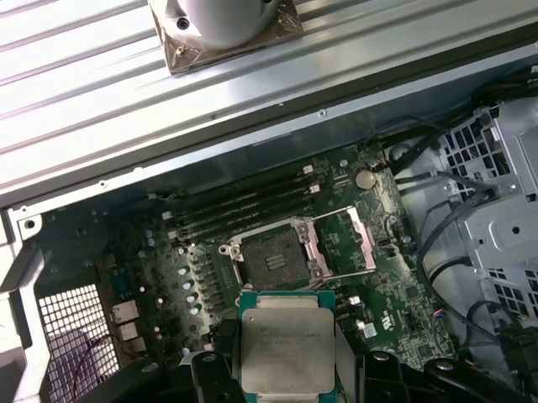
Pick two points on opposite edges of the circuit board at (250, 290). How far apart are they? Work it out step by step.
Actual span ≈ 28.3 cm
Opposite edges: (136, 320), (413, 249)
Span in pixels = √((413 - 136)² + (320 - 249)²) = 286 px
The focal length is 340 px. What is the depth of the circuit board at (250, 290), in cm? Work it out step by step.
Depth = focal length · actual span / span in pixels = 340 · 28.3 / 286 = 33.6 cm
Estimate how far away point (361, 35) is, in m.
0.379
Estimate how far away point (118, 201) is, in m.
0.281
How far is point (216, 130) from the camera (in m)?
0.199
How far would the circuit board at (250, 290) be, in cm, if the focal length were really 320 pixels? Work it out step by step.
Depth = focal length · actual span / span in pixels = 320 · 28.3 / 286 = 31.7 cm
